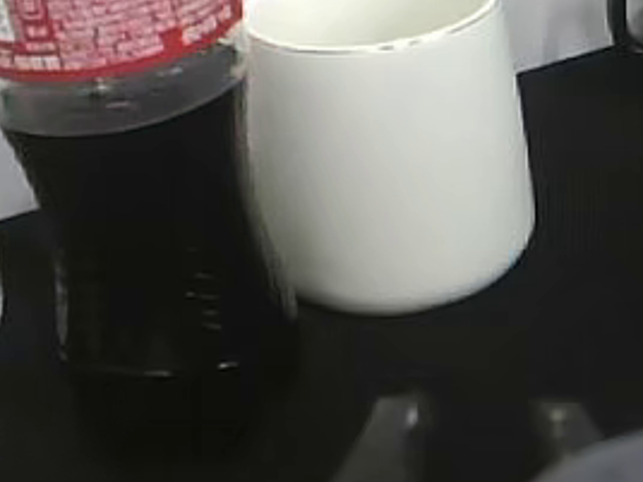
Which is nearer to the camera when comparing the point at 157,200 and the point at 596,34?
the point at 157,200

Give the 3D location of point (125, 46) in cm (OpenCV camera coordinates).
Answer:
(-4.1, -4.1, 25.3)

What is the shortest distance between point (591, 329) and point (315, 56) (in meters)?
0.108

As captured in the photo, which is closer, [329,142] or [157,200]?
[157,200]

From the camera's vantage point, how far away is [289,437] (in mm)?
308

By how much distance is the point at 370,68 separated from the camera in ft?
1.047

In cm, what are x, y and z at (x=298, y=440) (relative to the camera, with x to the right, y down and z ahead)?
(-0.5, 5.1, 30.8)

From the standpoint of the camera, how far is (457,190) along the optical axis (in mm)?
338

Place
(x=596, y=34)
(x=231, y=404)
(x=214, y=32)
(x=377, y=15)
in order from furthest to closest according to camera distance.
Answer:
(x=596, y=34) → (x=377, y=15) → (x=231, y=404) → (x=214, y=32)

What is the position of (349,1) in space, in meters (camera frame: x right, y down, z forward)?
(0.009, -0.078, 0.379)

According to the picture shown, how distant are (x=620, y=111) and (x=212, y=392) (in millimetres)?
220

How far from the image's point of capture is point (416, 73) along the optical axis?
0.321 metres

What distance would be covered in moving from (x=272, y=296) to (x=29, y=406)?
0.080m

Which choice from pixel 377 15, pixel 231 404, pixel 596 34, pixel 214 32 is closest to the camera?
pixel 214 32

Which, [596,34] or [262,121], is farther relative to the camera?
[596,34]

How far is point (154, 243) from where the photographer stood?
281 mm

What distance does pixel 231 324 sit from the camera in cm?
29.5

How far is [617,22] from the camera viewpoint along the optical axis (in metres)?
0.444

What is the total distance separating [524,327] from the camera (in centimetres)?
33.3

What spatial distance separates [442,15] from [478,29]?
1.71 inches

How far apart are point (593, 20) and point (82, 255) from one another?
290 mm

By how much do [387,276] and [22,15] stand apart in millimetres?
137

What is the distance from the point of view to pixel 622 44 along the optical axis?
44.5 cm
